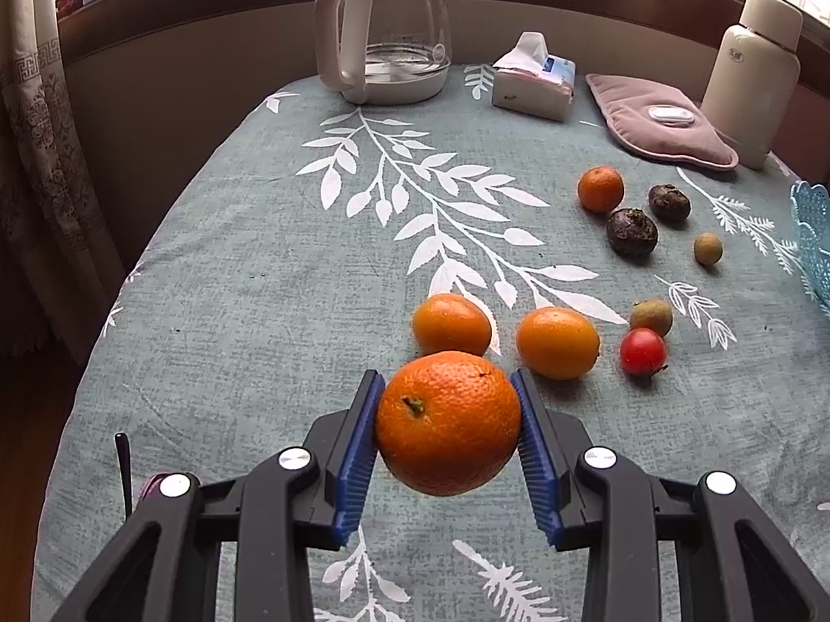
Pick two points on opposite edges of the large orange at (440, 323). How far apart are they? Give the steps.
True span ≈ 3.9 cm
Edges: (411, 322), (490, 325)
Span in pixels = √((490 − 411)² + (325 − 322)²) = 79 px
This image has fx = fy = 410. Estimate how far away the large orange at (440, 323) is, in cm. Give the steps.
Distance = focal length × true span / span in pixels = 410 × 3.9 / 79 = 20.2 cm
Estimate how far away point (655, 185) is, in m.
0.36
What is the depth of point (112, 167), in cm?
67.1
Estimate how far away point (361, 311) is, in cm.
23.7
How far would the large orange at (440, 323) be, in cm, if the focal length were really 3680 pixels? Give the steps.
Distance = focal length × true span / span in pixels = 3680 × 3.9 / 79 = 181.7 cm
